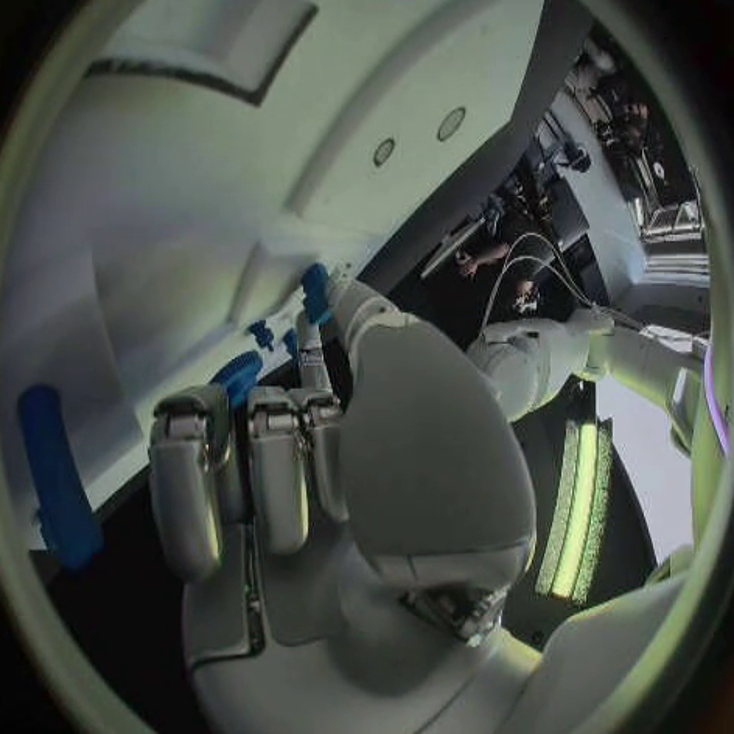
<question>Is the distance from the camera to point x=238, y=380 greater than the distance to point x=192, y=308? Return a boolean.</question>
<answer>true</answer>
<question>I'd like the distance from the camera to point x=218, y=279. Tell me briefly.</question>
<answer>The distance from the camera to point x=218, y=279 is 8 cm.</answer>
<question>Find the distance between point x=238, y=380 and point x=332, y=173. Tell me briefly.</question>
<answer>The distance of point x=238, y=380 from point x=332, y=173 is about 16 cm.</answer>
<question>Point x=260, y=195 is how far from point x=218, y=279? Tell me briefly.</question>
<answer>Going straight from point x=218, y=279 to point x=260, y=195 covers 4 cm.</answer>
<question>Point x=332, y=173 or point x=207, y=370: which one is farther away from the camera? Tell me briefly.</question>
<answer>Of point x=332, y=173 and point x=207, y=370, the one with the larger depth is point x=207, y=370.</answer>
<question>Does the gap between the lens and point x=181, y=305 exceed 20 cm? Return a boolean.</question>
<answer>false</answer>
